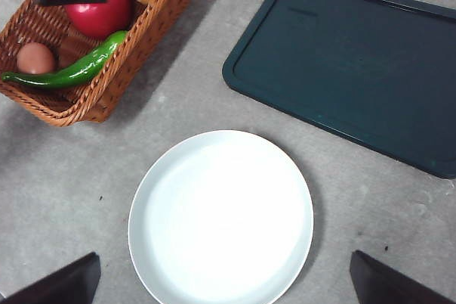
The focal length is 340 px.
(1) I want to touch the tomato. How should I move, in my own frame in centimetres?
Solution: Head 15.3 centimetres left, 10.5 centimetres up and 36.2 centimetres forward.
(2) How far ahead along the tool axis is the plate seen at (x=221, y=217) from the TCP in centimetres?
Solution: 20.0 centimetres forward.
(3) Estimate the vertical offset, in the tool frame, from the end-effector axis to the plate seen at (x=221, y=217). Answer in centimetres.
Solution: The gripper's vertical error to the plate seen at (x=221, y=217), expressed in its own frame, is 8.6 centimetres down.
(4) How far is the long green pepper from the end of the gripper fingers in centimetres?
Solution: It measures 37.0 centimetres.
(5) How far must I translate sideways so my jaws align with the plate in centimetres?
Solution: Best guess: 0.4 centimetres left.
